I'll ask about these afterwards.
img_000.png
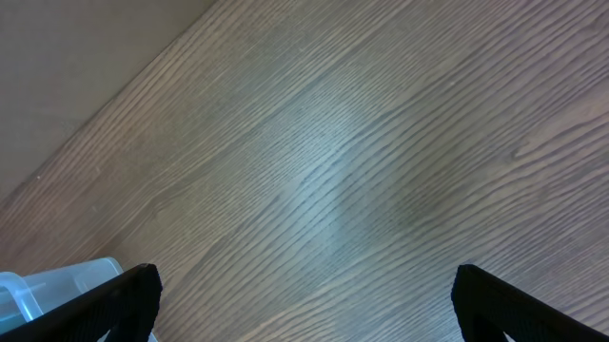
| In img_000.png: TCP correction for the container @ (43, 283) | left: 0.280 m and down: 0.178 m |
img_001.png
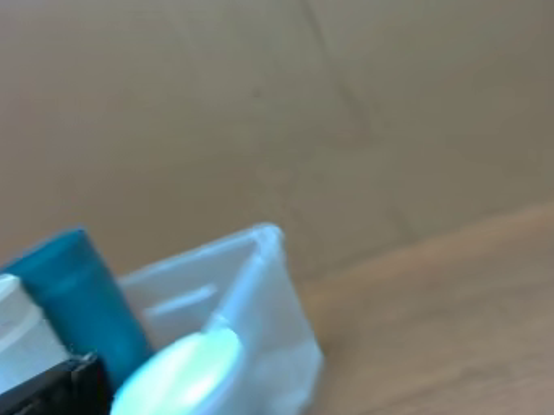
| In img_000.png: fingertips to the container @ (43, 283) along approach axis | 0.176 m |
